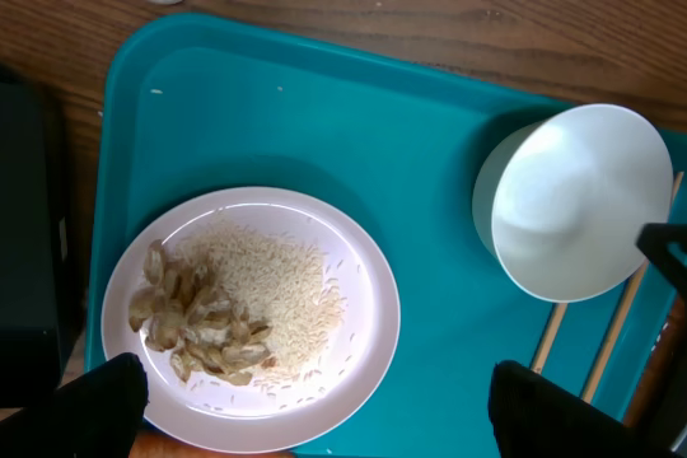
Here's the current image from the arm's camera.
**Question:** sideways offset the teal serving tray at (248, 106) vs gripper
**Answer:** Close to 4.1 cm left.

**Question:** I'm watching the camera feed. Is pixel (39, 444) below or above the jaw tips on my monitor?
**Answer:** Pixel (39, 444) appears below the jaw tips in the 2D image.

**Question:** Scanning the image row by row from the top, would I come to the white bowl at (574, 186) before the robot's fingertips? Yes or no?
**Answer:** Yes.

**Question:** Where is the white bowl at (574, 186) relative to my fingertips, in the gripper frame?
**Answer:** Move 17.6 cm right, 2.5 cm down and 19.8 cm forward.

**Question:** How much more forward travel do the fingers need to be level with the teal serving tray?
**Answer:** About 17.9 cm, forward only.

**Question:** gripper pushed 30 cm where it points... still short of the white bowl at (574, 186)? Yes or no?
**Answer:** No.

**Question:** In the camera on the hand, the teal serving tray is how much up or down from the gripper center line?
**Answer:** Offset is 3.1 cm up.

